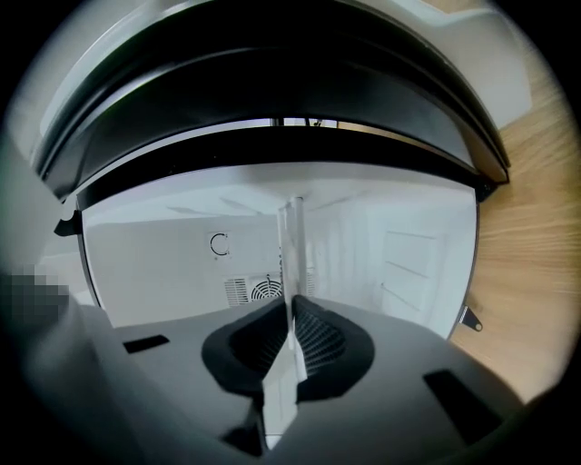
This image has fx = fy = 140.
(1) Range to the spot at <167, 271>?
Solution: 9.9 inches.
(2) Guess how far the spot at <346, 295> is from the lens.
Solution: 11.3 inches.
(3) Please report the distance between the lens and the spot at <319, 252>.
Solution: 10.7 inches.
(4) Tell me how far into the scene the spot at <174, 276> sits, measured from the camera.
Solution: 9.9 inches.
